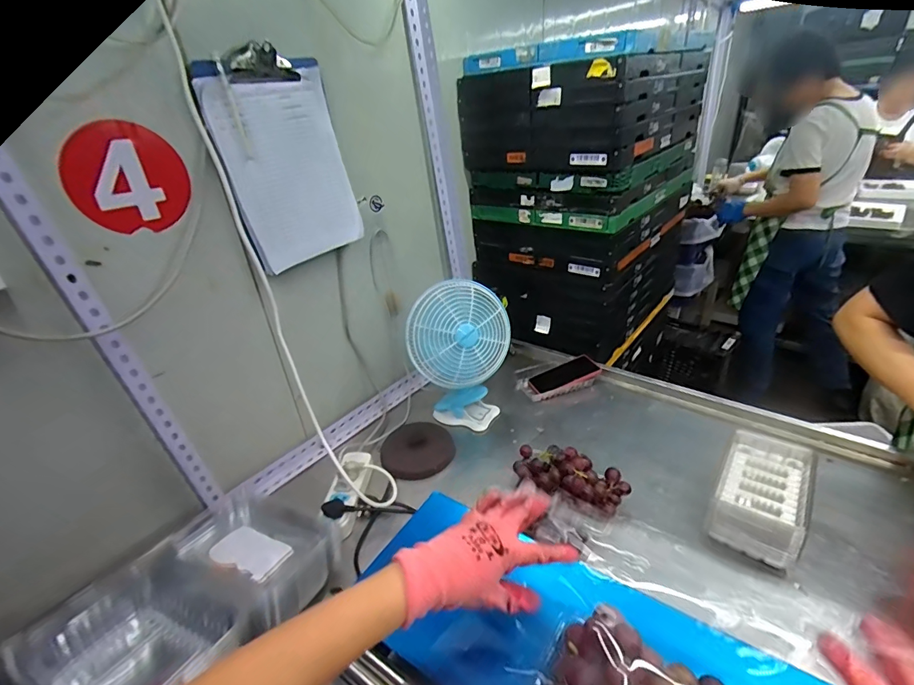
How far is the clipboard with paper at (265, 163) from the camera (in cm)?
67.5
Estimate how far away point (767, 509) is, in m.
0.627
